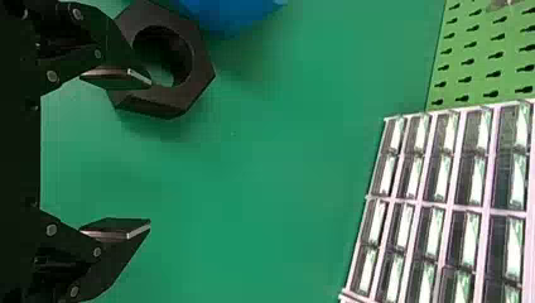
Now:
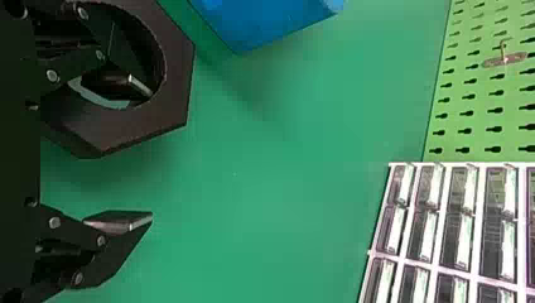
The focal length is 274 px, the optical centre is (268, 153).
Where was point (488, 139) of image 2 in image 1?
[487, 85]
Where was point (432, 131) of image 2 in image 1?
[434, 84]
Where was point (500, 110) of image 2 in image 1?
[500, 54]
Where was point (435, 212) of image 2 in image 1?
[422, 156]
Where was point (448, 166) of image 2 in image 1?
[435, 114]
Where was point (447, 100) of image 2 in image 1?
[449, 51]
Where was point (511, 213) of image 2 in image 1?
[484, 149]
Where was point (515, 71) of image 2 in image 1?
[517, 12]
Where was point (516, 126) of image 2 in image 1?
[515, 69]
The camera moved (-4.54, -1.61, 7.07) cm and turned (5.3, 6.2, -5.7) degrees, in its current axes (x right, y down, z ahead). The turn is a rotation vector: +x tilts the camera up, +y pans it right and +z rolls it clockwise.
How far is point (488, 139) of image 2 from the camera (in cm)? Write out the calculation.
Same point in image 1: (487, 85)
Lens distortion: small
With the camera's turn undone = (487, 85) rotated by (-5.3, -6.2, 5.7) degrees = (443, 134)
Shift in x = 443 - 488 = -45 px
Pixels from centre = 443 - 268 = 175 px
Depth = (focal length * move right - pixels from centre * move ahead) / shift = (274 * (-4.54) - 175 * 7.07) / (-45) = (-1243.96 - 1237.25) / (-45) = -2481.21 / (-45) = 55.1 cm
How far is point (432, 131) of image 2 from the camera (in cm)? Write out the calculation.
Same point in image 1: (434, 84)
Lens distortion: small
With the camera's turn undone = (434, 84) rotated by (-5.3, -6.2, 5.7) degrees = (398, 128)
Shift in x = 398 - 432 = -34 px
Pixels from centre = 398 - 268 = 130 px
Depth = (focal length * move right - pixels from centre * move ahead) / shift = (274 * (-4.54) - 130 * 7.07) / (-34) = (-1243.96 - 919.1) / (-34) = -2163.06 / (-34) = 63.6 cm
